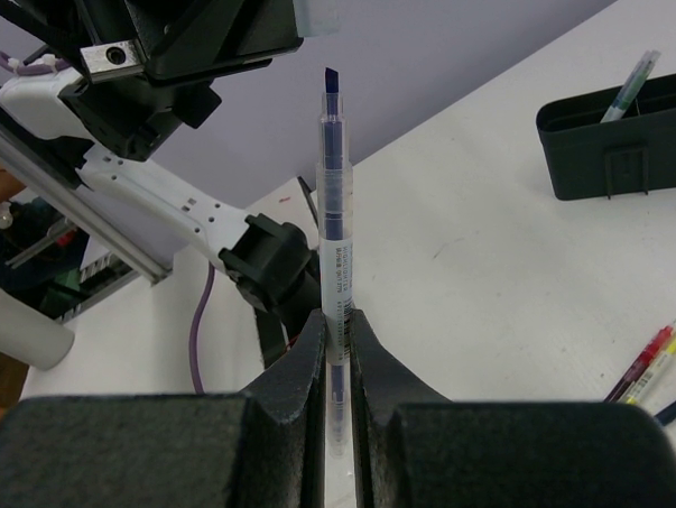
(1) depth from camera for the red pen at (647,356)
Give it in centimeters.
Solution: about 34.9 cm
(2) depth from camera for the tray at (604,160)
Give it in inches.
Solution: about 16.7 in
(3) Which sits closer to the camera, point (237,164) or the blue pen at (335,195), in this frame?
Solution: the blue pen at (335,195)
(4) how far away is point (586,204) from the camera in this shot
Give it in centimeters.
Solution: about 47.0 cm
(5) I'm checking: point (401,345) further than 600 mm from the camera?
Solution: no
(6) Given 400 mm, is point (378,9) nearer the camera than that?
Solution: no
